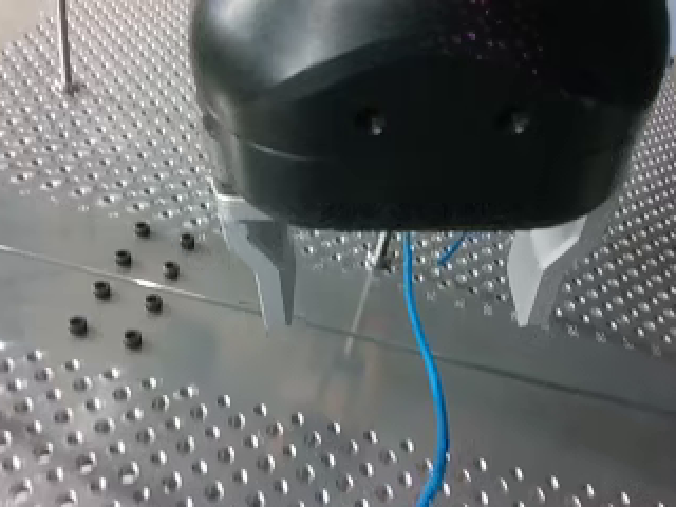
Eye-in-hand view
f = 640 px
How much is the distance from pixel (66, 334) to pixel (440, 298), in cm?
23.4 centimetres
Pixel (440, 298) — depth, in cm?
43.7 centimetres
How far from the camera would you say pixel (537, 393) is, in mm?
387 millimetres
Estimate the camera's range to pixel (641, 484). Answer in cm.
34.7 centimetres
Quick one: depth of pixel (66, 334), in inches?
13.9 inches
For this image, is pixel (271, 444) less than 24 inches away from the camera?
Yep
